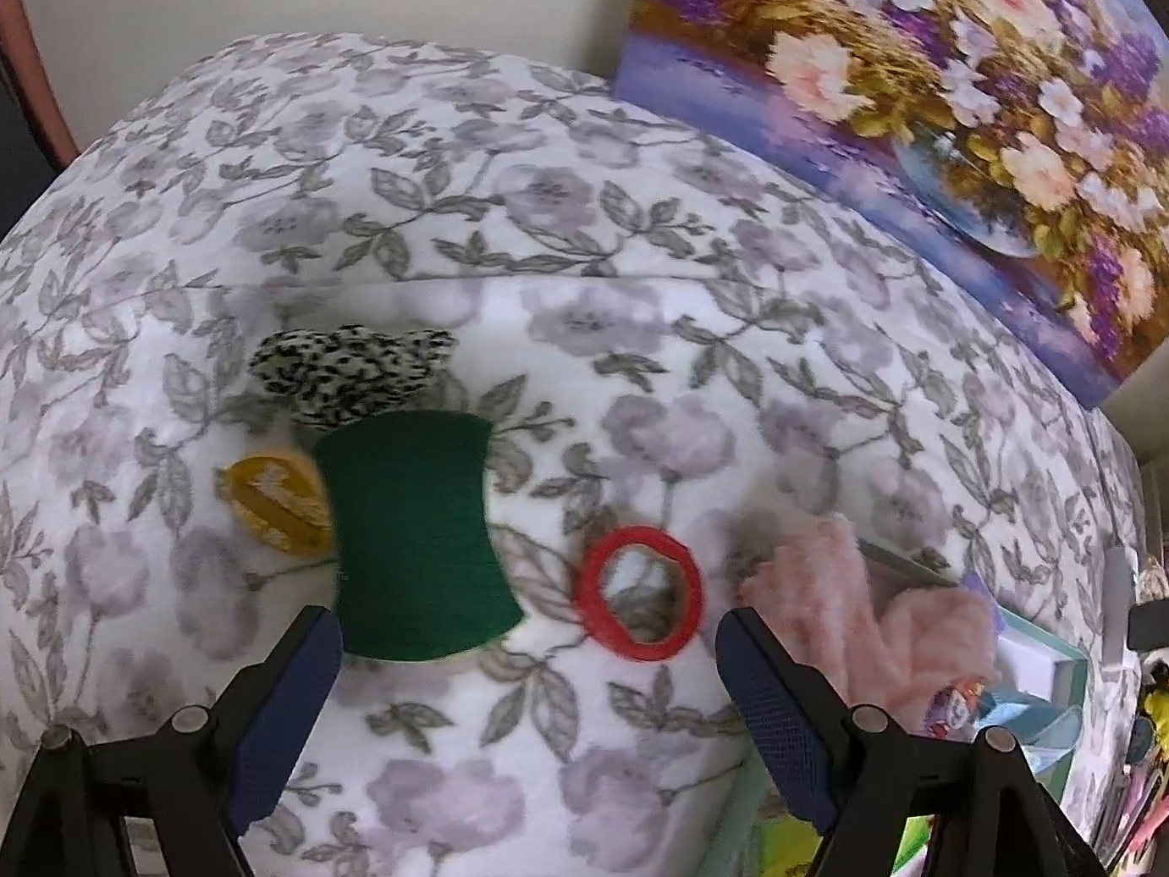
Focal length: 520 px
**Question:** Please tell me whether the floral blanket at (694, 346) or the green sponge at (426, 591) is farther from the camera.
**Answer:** floral blanket

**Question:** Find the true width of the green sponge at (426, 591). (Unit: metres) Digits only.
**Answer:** 0.056

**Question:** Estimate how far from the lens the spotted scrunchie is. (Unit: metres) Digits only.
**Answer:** 0.198

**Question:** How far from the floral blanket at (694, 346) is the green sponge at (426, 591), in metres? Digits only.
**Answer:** 0.190

